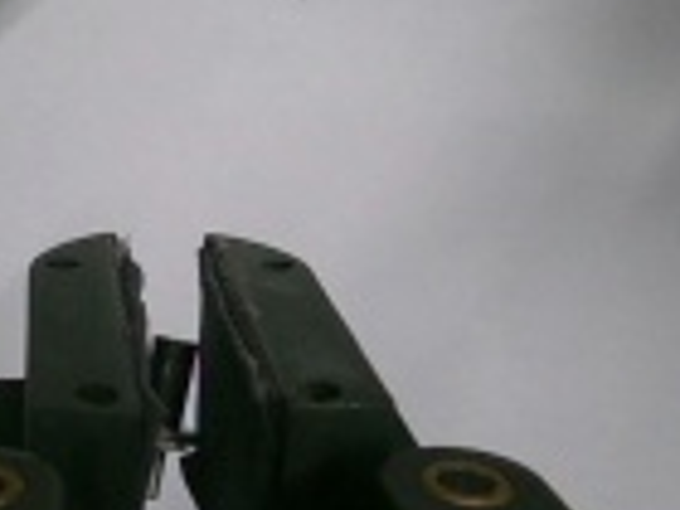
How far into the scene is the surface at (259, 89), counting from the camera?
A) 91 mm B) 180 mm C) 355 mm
B) 180 mm
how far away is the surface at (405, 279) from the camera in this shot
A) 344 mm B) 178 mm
B) 178 mm
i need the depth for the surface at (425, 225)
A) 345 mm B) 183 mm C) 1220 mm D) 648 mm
B) 183 mm
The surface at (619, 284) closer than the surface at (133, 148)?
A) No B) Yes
A) No
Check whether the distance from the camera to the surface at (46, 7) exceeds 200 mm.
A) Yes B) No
B) No
